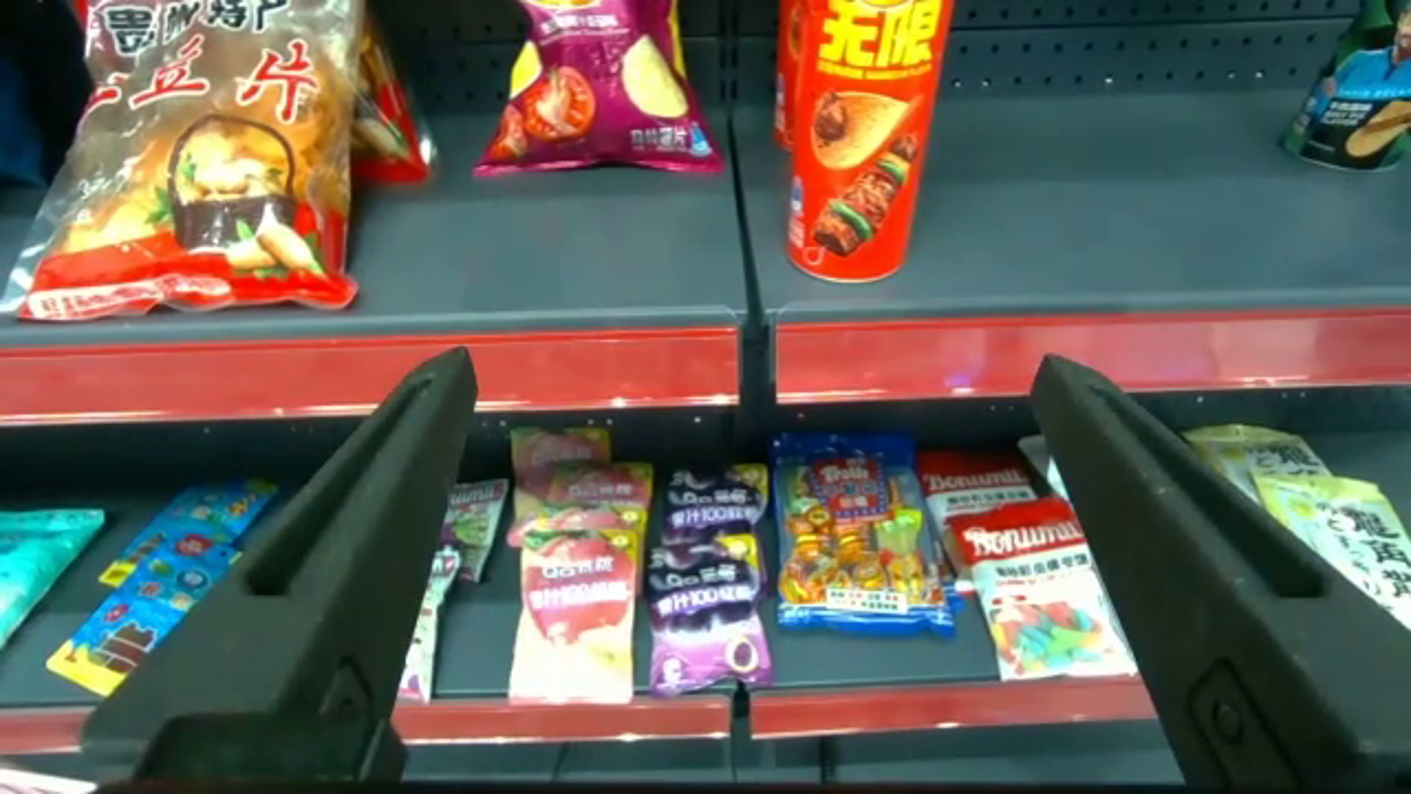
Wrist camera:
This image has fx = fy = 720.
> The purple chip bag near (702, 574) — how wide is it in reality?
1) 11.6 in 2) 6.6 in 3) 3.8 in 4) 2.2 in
3
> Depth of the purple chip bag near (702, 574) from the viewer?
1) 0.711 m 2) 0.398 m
1
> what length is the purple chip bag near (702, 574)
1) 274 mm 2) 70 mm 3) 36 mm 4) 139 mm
4
